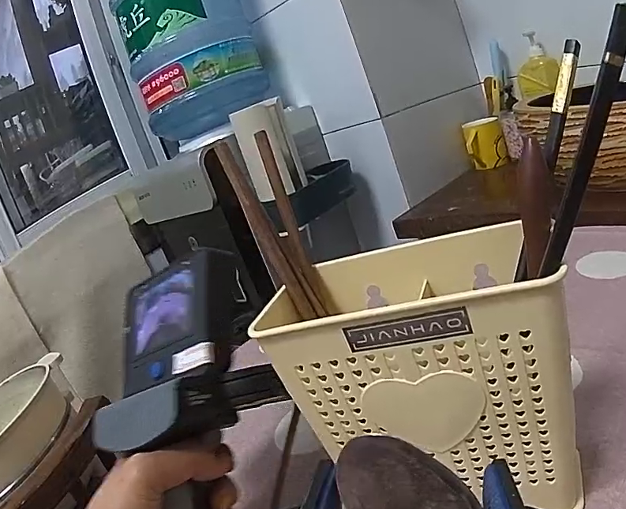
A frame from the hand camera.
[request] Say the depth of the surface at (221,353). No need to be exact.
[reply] Roughly 10 in.
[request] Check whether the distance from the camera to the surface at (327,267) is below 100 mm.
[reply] Nope.
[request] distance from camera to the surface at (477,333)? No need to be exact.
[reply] Roughly 7 in.
